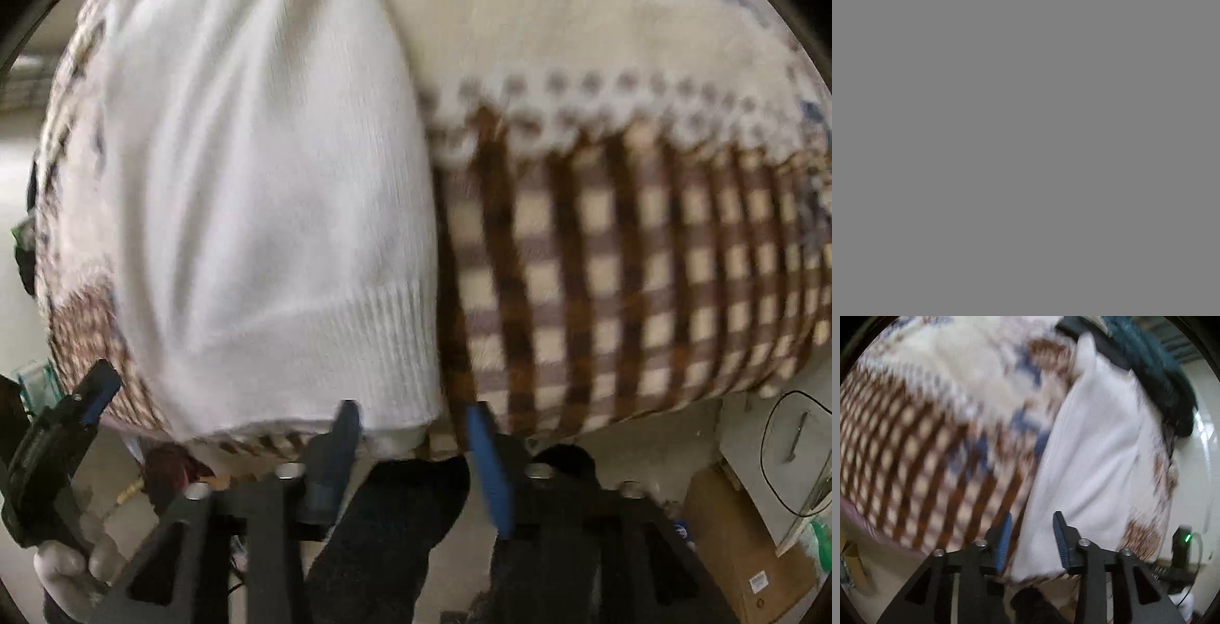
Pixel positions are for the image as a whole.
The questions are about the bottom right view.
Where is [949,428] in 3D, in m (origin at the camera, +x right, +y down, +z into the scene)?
(-0.093, -0.055, 0.140)

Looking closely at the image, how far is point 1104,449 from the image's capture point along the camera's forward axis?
0.246m

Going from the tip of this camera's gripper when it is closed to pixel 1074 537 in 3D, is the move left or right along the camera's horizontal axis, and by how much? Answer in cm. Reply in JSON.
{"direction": "right", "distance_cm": 2.8}

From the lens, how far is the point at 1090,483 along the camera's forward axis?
0.223 m

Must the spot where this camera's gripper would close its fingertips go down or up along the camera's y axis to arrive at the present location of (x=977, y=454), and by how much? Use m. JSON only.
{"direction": "up", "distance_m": 0.060}

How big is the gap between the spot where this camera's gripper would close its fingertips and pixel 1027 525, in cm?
5.1

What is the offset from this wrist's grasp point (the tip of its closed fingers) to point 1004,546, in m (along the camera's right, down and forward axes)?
(-0.017, 0.010, -0.047)

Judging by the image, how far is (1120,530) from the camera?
0.886 feet

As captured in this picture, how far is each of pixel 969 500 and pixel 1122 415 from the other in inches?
15.16

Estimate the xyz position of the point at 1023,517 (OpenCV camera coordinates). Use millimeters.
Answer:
(-11, 52, 179)

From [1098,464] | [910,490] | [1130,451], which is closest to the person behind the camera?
[910,490]

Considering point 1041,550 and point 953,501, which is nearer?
point 953,501

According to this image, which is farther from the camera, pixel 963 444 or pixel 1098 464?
pixel 1098 464

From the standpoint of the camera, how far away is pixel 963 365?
14.3 centimetres

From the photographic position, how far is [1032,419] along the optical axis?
189mm

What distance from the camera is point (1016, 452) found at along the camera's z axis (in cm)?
17.6

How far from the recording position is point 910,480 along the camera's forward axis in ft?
0.395

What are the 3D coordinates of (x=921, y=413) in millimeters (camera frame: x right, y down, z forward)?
(-130, -74, 122)

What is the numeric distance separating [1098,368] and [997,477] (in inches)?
14.58

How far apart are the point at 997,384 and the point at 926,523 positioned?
0.652ft

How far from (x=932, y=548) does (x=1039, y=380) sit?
0.284 meters

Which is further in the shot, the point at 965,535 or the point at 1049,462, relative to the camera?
the point at 1049,462

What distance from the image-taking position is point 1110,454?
0.254 m

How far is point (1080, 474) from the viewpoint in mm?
212

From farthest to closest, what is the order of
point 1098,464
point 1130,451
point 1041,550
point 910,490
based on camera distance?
1. point 1130,451
2. point 1098,464
3. point 1041,550
4. point 910,490

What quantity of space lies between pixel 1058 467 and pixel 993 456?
3.41 inches

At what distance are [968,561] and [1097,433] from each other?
0.876ft
